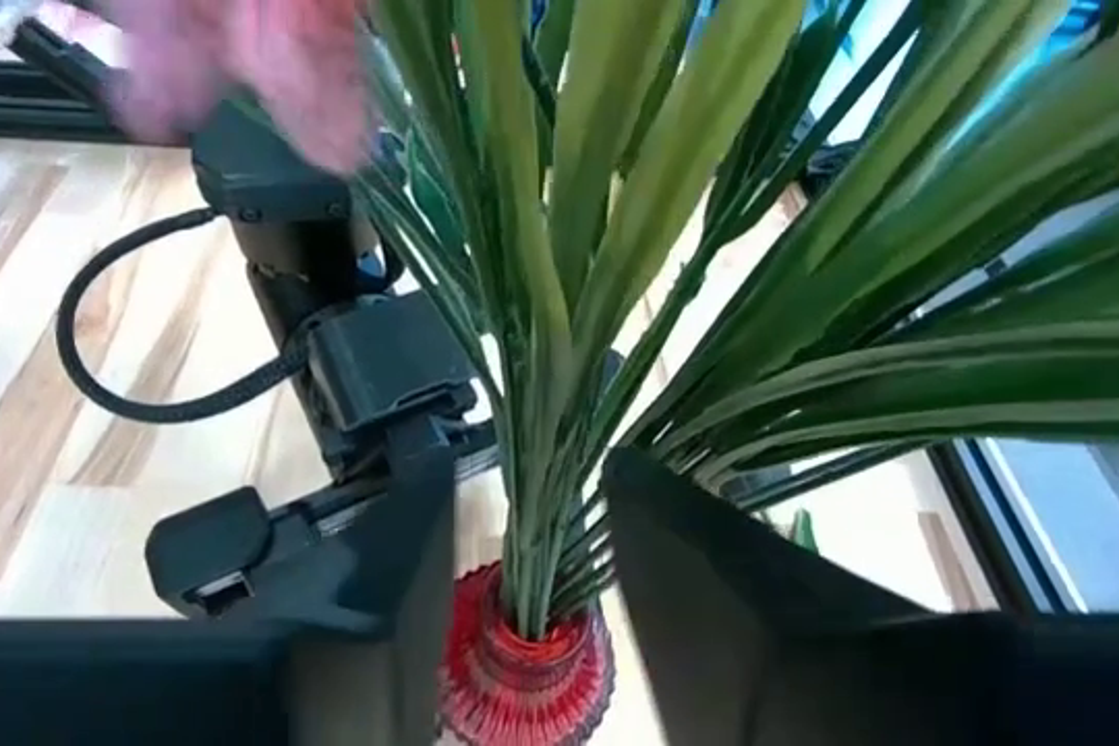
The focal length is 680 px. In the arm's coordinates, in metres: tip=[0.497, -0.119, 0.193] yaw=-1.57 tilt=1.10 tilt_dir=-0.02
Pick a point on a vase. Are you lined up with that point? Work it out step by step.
Vase: pixel (525, 691)
Going straight down, the gripper lands at: (502, 676)
Gap right in the image ≈ 0.007 m
Gap up in the image ≈ -0.002 m
Image right, in the arm's axes = (cos(yaw), sin(yaw)) = (cos(-1.57), sin(-1.57)) = (0.001, -1.000)
Image up, in the arm's axes = (-sin(yaw), cos(yaw)) = (1.000, 0.001)
Move = gap right · image right + gap up · image up = 0.007 · (0.001, -1.000) + (-0.002) · (1.000, 0.001) = (-0.002, -0.007) m
Target = tip + move = (0.497, -0.119) + (-0.002, -0.007) = (0.495, -0.126) m
Distance to move = √((-0.002)² + (-0.007)²) = 0.007 m
Lined up (within 0.02 m)? 0.007 < 0.02, so yes
